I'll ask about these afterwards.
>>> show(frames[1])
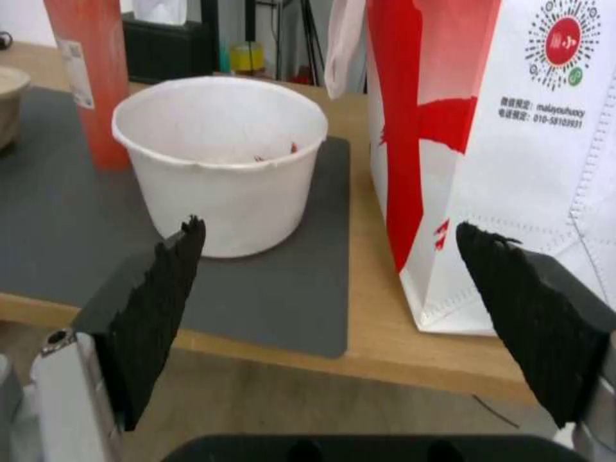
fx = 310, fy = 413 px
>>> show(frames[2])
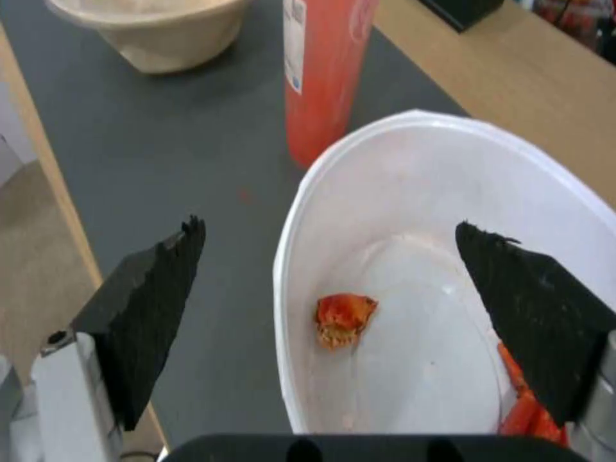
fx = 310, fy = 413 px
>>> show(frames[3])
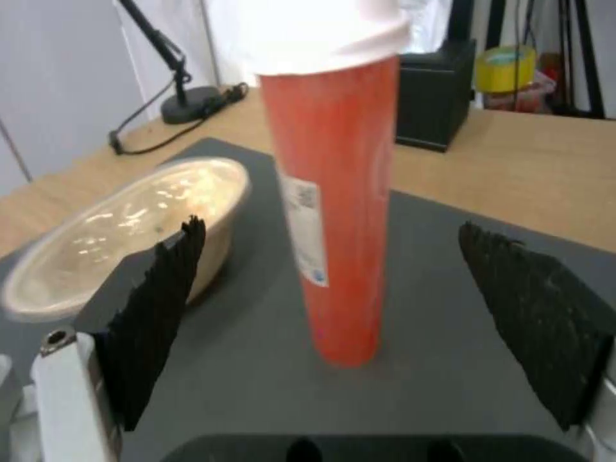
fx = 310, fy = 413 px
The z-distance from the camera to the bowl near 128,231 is 0.333 m.
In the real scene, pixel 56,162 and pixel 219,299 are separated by 0.935 m, point to point.
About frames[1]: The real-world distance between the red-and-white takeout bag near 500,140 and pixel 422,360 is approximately 0.153 m.
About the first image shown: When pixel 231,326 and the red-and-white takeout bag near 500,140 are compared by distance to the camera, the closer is the red-and-white takeout bag near 500,140.
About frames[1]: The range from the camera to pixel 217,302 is 0.304 m.
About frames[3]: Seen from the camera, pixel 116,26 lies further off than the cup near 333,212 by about 0.844 m.
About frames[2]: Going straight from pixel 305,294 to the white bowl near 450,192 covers 0.134 m.
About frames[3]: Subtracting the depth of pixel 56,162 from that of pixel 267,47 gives -0.787 m.
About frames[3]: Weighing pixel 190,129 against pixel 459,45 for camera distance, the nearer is pixel 459,45.
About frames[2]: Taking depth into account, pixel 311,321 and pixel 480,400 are 0.135 m apart.
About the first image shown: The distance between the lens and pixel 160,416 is 1.012 m.
